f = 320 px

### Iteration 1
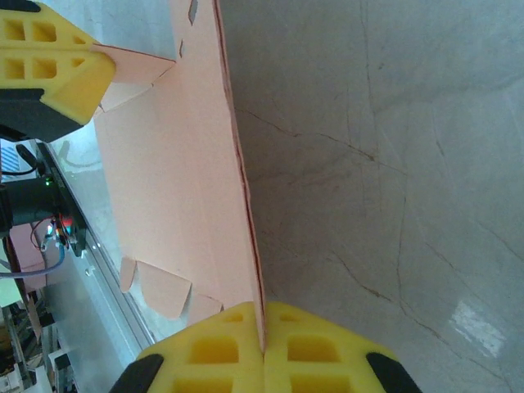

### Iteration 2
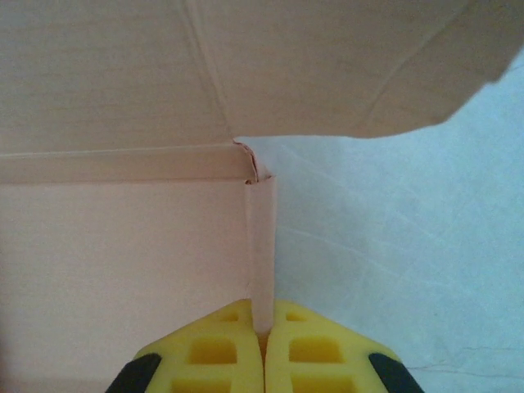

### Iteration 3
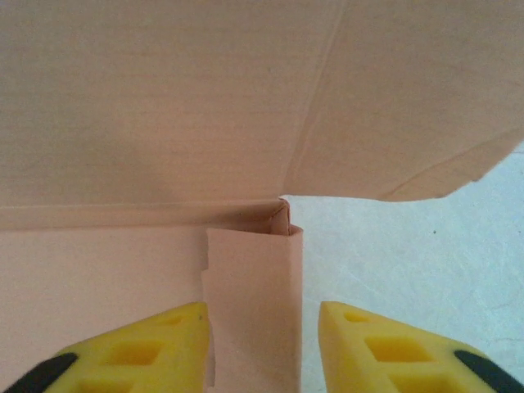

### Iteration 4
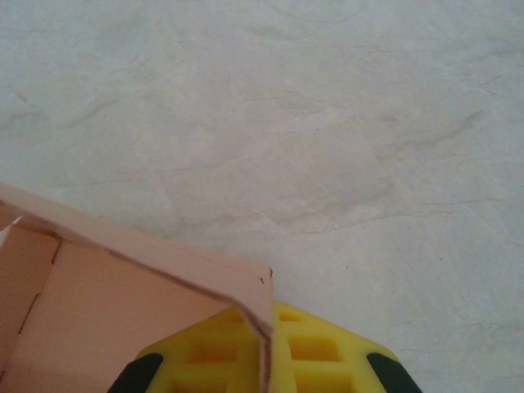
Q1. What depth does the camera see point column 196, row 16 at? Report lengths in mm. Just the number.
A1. 259

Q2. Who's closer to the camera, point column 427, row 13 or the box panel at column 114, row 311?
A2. box panel at column 114, row 311

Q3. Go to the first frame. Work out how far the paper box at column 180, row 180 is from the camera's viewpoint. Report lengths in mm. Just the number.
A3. 219

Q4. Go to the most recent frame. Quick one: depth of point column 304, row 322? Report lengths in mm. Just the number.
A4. 76

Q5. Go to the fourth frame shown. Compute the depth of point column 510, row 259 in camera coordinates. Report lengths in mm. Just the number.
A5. 224

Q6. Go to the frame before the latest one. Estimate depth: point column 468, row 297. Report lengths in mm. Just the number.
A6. 151

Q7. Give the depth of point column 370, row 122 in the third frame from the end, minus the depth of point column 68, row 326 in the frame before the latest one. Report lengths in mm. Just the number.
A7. -23

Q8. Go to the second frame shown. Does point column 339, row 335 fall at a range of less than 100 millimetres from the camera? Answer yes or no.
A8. Yes.

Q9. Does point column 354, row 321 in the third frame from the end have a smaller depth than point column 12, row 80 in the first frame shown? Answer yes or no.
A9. Yes.

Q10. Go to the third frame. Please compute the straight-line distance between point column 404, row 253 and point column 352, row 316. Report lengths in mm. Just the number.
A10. 78

